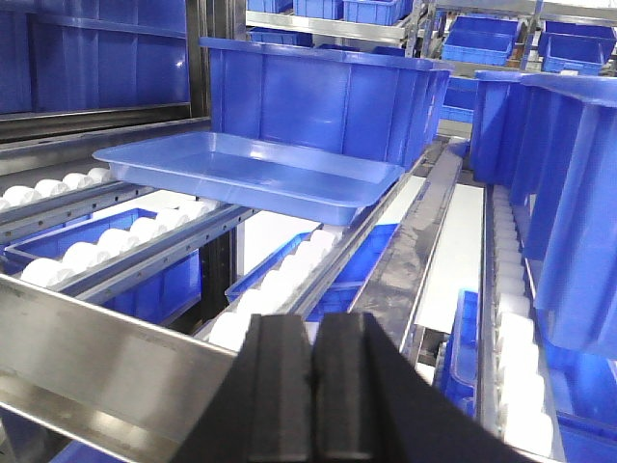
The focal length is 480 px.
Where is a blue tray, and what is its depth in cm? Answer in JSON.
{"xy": [252, 169], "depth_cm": 70.0}
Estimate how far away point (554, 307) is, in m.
0.335
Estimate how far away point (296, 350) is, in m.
0.095
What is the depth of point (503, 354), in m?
0.314
